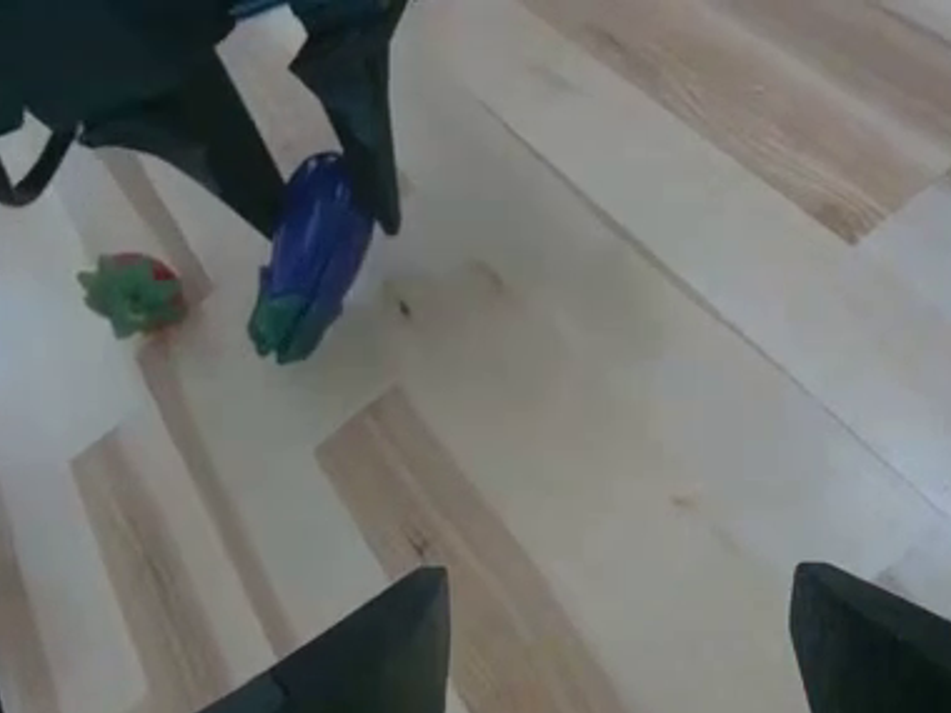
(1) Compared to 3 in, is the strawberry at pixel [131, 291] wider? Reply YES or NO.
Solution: NO
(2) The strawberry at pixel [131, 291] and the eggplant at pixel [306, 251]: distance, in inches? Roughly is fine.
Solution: 3
